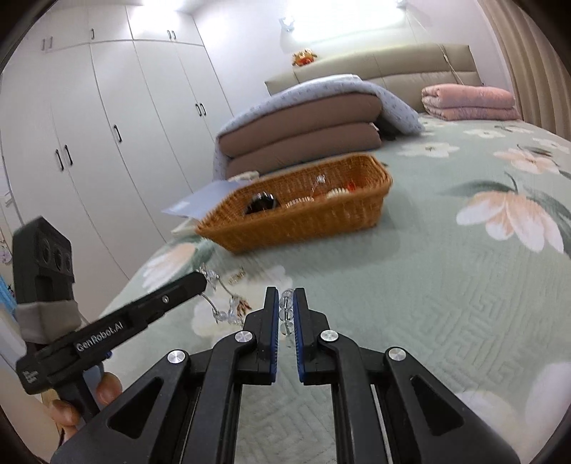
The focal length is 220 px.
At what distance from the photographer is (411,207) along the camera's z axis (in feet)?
0.91

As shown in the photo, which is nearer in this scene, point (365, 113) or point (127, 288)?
point (127, 288)

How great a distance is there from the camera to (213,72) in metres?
1.70

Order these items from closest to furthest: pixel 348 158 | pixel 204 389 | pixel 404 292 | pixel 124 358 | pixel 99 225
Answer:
pixel 204 389, pixel 404 292, pixel 124 358, pixel 348 158, pixel 99 225

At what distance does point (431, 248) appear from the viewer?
0.653ft

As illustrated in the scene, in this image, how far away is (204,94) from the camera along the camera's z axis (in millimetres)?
1611

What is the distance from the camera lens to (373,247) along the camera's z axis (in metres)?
0.24

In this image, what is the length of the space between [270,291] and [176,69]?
207.3 cm

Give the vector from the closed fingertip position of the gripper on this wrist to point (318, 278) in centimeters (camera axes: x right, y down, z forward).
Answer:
(3.6, 0.8, 10.3)

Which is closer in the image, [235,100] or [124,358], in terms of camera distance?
[124,358]

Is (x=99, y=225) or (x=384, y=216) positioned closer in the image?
(x=384, y=216)

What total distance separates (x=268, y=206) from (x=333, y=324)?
22.5cm

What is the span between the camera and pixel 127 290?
39.0cm

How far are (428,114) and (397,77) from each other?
0.38 meters

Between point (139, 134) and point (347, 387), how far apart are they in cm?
155.6

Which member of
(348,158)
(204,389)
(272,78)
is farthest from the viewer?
(272,78)

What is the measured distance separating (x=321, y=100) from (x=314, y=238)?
0.59m

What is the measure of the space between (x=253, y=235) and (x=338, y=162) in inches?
8.35

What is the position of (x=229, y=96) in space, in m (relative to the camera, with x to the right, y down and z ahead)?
(-0.575, -1.467, 1.881)

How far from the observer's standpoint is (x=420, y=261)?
0.632ft

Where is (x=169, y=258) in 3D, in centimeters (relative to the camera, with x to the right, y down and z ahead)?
(-25.9, 4.7, 44.2)

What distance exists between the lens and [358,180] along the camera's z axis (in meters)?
0.37

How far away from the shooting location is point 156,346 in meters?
0.21

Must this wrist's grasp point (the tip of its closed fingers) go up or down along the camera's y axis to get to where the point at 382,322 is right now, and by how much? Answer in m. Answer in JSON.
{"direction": "down", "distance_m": 0.032}

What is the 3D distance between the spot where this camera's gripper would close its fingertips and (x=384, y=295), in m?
0.10

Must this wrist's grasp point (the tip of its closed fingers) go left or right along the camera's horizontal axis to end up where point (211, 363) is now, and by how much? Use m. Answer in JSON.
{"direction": "left", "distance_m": 0.026}

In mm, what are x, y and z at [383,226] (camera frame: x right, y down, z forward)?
(129, -15, 268)
